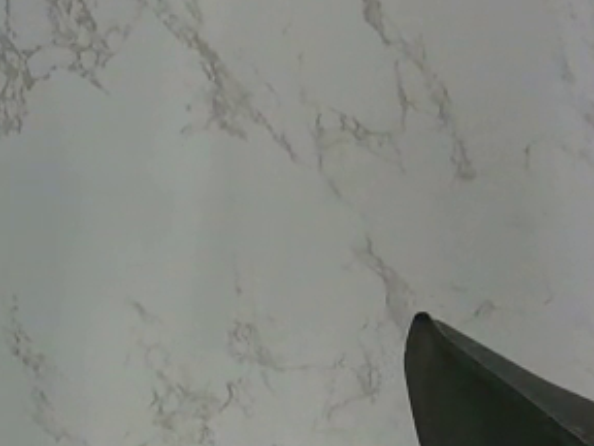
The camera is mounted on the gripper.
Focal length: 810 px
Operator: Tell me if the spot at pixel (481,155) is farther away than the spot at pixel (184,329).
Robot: Yep.
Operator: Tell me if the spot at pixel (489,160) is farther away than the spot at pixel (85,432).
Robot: Yep.
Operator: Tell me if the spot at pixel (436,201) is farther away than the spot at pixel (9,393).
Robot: Yep.
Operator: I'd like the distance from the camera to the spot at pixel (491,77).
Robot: 17.9 inches.
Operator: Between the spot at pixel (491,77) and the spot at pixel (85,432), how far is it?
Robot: 11.2 inches.
